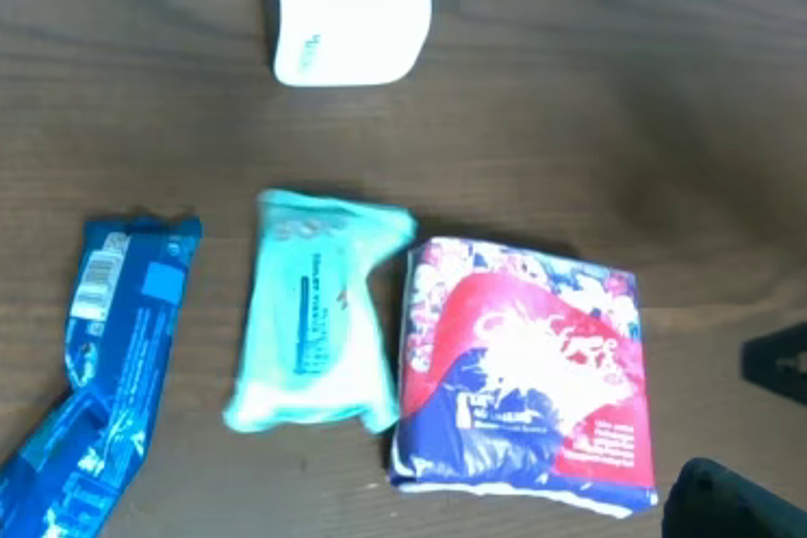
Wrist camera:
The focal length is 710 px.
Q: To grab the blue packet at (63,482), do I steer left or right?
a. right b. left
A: b. left
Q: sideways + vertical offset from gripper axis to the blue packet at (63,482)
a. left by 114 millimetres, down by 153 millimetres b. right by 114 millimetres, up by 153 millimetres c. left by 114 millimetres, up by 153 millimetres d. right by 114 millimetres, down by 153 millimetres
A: a. left by 114 millimetres, down by 153 millimetres
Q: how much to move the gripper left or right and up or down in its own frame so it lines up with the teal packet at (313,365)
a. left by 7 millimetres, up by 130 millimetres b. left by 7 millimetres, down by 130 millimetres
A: b. left by 7 millimetres, down by 130 millimetres
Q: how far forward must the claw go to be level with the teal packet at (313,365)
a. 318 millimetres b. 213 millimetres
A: b. 213 millimetres
